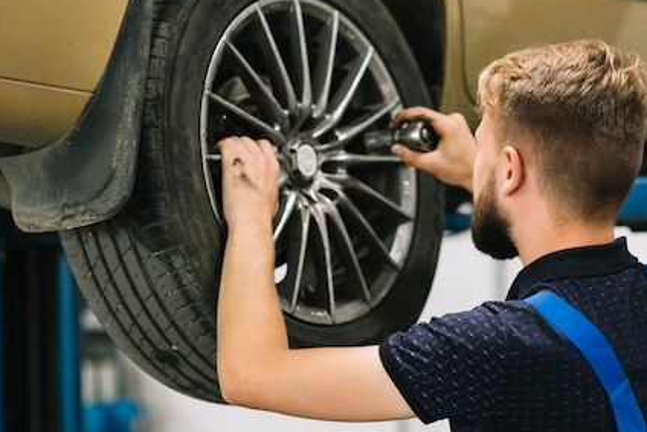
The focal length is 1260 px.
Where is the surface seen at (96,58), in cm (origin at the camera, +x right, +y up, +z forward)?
(-29, 20, 164)

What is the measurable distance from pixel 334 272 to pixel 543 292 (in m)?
0.62

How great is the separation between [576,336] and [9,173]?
2.74 feet

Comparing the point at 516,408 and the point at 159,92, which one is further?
the point at 159,92

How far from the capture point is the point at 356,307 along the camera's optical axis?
6.57 ft

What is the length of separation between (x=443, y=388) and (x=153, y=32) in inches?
25.4

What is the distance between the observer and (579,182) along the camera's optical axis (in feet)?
4.99

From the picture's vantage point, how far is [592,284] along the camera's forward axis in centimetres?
151

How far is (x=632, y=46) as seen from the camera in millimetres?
2512

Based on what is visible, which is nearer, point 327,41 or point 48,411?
point 327,41

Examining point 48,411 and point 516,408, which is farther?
point 48,411

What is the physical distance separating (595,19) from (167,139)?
3.48 feet

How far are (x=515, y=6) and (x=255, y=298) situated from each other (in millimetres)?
918

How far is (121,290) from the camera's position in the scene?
1821 millimetres

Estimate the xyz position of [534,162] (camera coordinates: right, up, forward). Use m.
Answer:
(0.26, 0.07, 1.54)

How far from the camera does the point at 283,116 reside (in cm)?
186

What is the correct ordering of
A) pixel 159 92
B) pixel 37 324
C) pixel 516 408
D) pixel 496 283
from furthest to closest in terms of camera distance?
pixel 496 283 → pixel 37 324 → pixel 159 92 → pixel 516 408

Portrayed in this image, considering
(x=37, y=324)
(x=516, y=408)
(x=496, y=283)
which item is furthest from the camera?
(x=496, y=283)

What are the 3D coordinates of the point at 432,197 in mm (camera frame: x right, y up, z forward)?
(186, 31, 2147)

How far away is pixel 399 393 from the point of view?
149 centimetres

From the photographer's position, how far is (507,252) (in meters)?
1.66

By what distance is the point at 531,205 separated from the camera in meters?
1.55

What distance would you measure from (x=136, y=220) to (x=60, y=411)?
8.94 ft
